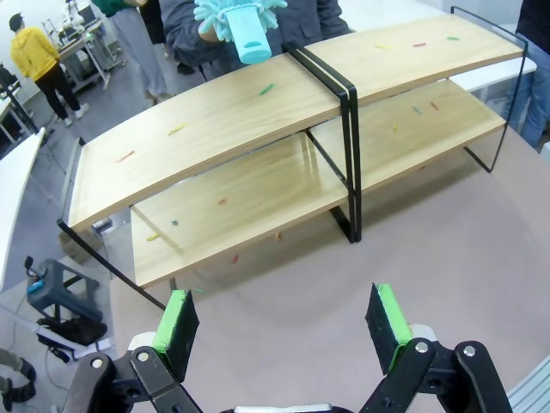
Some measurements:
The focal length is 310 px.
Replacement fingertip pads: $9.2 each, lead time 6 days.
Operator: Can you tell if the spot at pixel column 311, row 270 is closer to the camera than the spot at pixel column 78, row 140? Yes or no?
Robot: No.
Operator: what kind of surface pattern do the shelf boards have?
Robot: Light wood grain
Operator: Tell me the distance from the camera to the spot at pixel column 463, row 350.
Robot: ~86 mm.
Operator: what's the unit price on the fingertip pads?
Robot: $9.2 each
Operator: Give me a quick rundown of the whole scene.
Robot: Two wooden two-tier shelf units with black metal frames stand side by side on a table, with small colored scraps scattered on them. A person behind them holds a turquoise item with a fringed, fluffy-looking part, and other people are around the room, including one in a yellow top. Two black gripper jaws with green tips are open in the foreground.
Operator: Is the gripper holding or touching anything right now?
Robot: No, the jaws are open with nothing between them.
